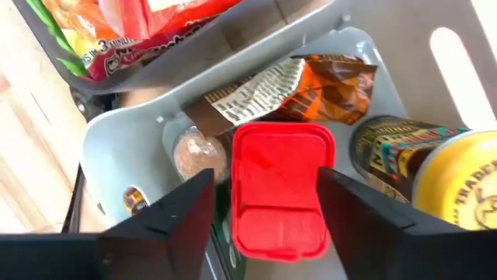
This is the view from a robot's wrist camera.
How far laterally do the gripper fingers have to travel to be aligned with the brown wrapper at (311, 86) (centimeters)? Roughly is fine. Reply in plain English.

The horizontal offset in the image from the tool tip to the brown wrapper at (311, 86) is 3 centimeters right.

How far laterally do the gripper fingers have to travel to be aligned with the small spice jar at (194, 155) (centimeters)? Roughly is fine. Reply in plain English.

The horizontal offset in the image from the tool tip to the small spice jar at (194, 155) is 4 centimeters left.

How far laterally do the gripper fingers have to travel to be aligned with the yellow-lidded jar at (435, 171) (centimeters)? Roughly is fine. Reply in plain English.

The horizontal offset in the image from the tool tip to the yellow-lidded jar at (435, 171) is 6 centimeters right.

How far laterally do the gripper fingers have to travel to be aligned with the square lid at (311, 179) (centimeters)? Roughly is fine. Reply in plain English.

The horizontal offset in the image from the tool tip to the square lid at (311, 179) is 2 centimeters right.

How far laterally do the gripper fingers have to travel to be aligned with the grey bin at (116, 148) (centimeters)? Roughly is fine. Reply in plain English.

The horizontal offset in the image from the tool tip to the grey bin at (116, 148) is 9 centimeters left.

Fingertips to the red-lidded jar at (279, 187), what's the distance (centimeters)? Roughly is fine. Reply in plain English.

The distance separating the red-lidded jar at (279, 187) from the fingertips is 1 centimeter.

